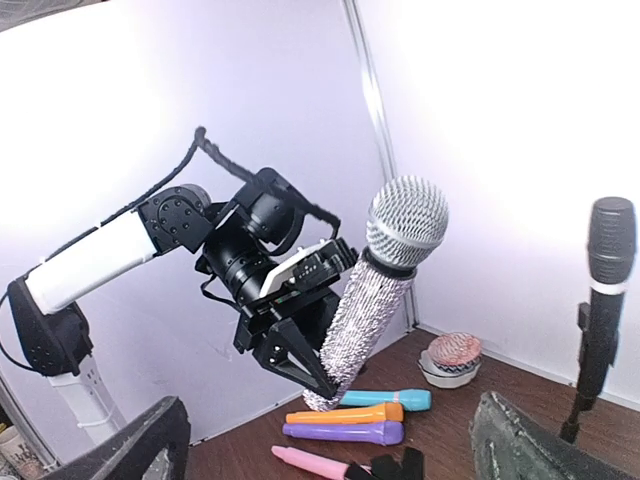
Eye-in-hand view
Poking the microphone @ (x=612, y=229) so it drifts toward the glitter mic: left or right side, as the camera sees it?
Right
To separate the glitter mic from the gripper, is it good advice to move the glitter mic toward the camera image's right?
Yes
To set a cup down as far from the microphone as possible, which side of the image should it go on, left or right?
Left
